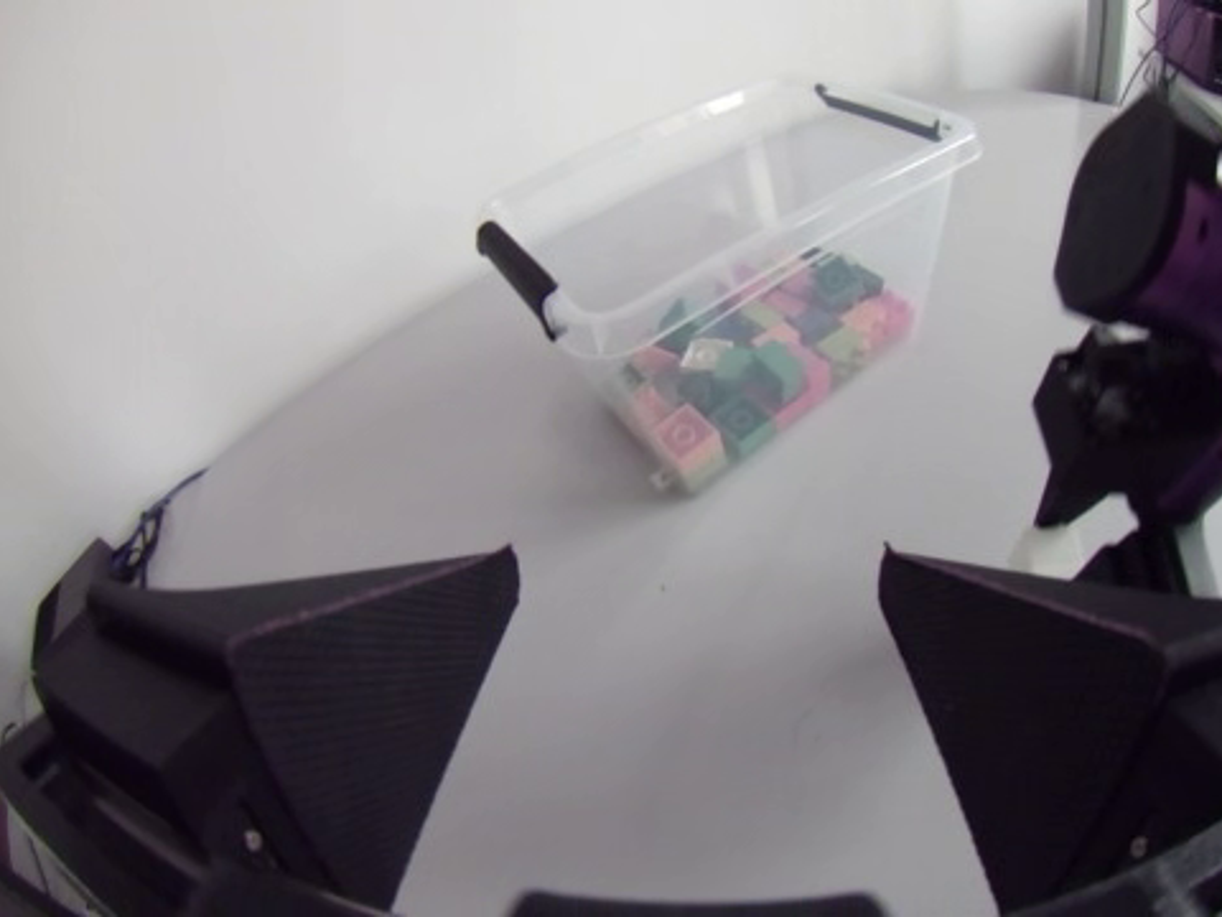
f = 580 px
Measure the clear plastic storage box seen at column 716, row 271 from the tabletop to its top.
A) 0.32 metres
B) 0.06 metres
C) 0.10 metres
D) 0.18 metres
D
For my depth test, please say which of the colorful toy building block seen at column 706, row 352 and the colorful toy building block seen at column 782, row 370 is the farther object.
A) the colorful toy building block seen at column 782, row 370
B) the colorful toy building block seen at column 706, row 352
A
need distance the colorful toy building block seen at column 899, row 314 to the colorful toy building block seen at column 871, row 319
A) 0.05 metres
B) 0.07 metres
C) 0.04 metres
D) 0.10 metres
C
